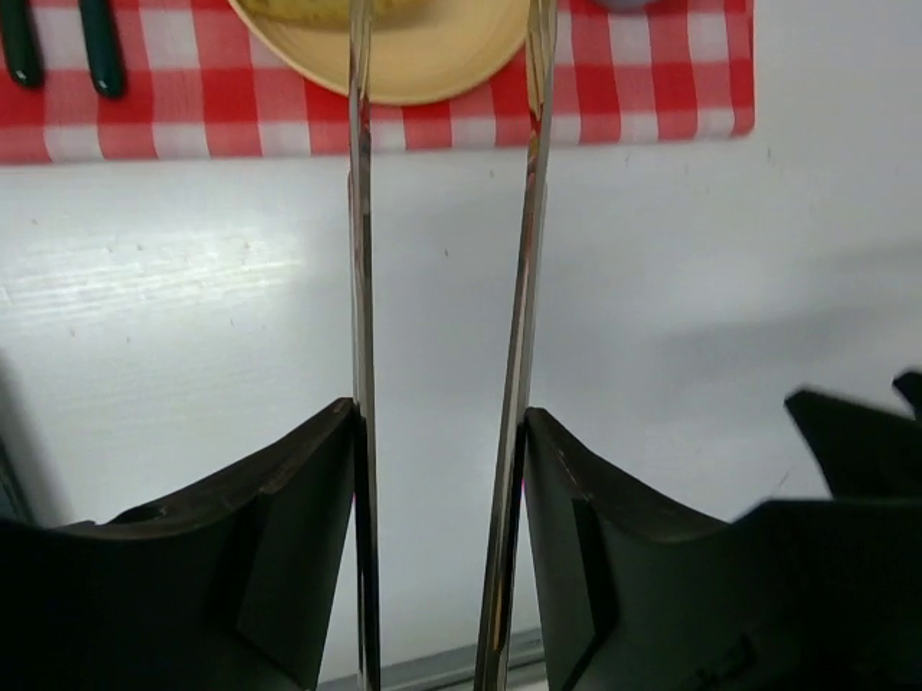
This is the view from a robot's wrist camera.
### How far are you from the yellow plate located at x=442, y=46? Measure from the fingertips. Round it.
About 11 in

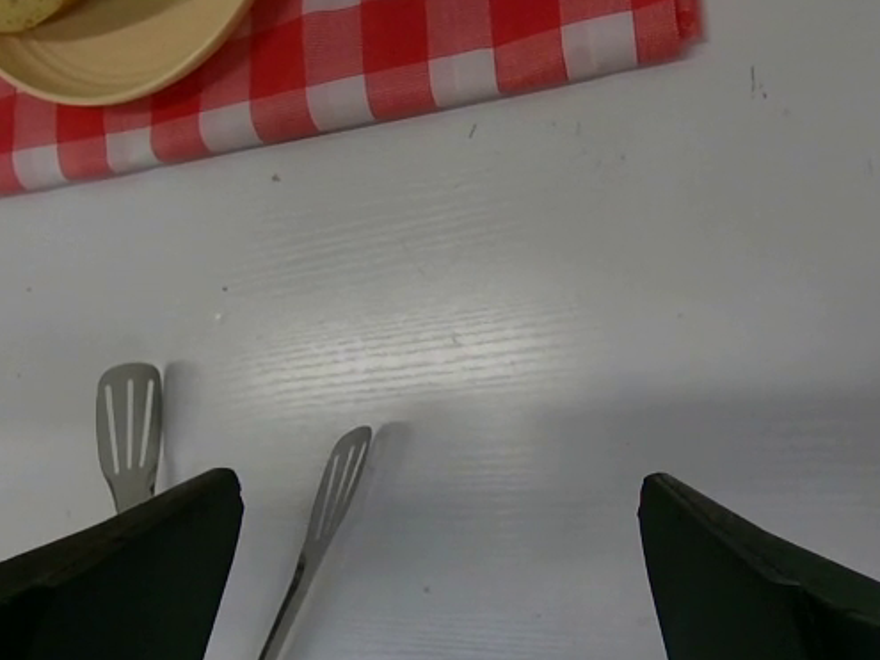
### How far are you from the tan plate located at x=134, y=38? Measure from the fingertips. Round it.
About 12 in

